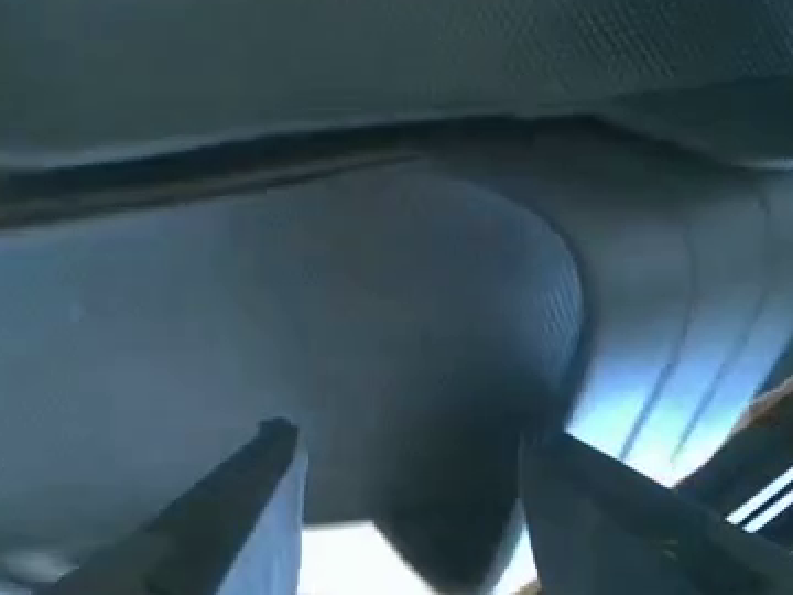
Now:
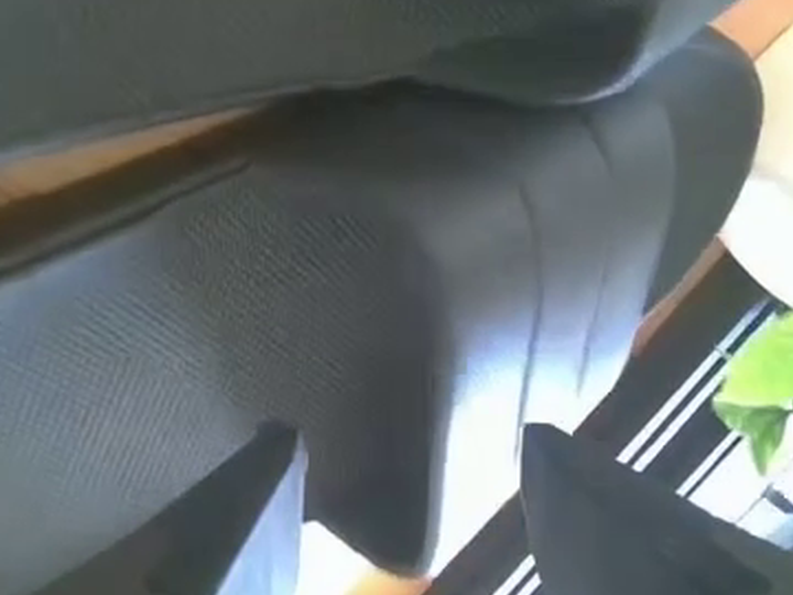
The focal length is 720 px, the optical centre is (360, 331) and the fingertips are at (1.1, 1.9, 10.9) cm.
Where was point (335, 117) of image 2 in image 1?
[522, 135]
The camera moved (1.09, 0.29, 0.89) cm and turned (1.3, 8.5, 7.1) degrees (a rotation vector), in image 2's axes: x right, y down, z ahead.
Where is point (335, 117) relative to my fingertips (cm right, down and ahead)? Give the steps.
Same point in image 1: (522, 135)
Lens distortion: small
With the camera's turn undone = (522, 135) rotated by (-1.3, -8.5, -7.1) degrees = (389, 145)
Disparity in x = 389 - 335 = 54 px
Pixels from centre = 389 - 360 = 29 px
Depth = (focal length · move right - pixels from centre · move ahead) / disparity = (720 · 1.09 - 29 · 0.89) / 54 = (784.8 - 25.81) / 54 = 758.99 / 54 = 14.1 cm
Right of the camera = (x - centre x) · depth / focal length = (335 - 360) · 14.1 / 720 = -0.5 cm
Down from the camera = (y - centre y) · depth / focal length = (117 - 331) · 14.1 / 720 = -4.2 cm
Offset = (right, down, depth) - fingertips = (-0.5, -4.2, 14.1) - (1.1, 1.9, 10.9) = (-1.6, -6.1, 3.2) cm
Is that point where the fingertips would close? no
